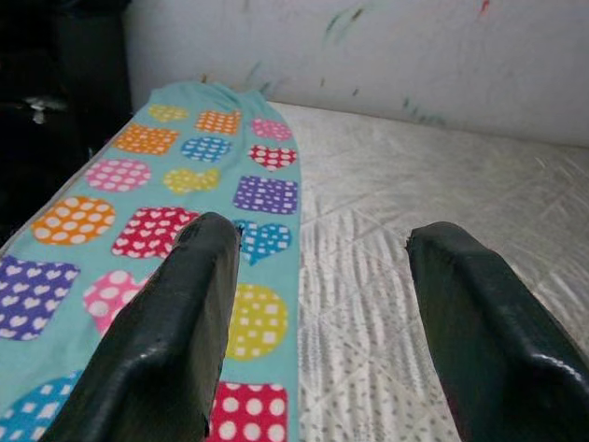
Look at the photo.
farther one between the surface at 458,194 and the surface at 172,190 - the surface at 458,194
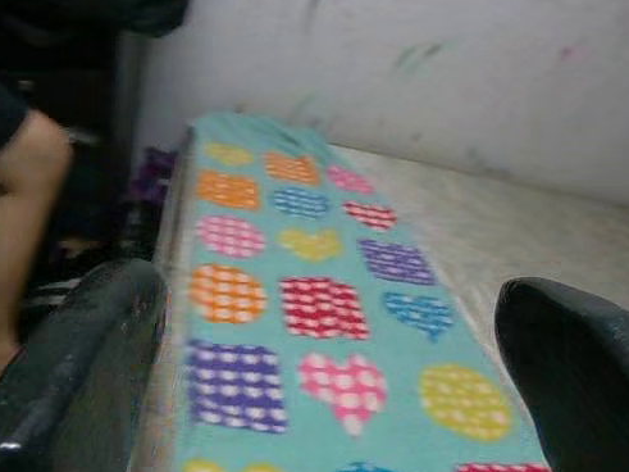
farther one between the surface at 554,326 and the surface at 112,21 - the surface at 112,21
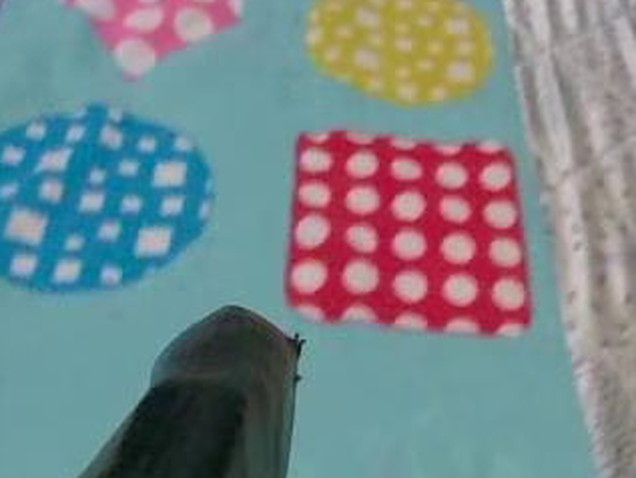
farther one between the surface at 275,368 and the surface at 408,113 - the surface at 408,113
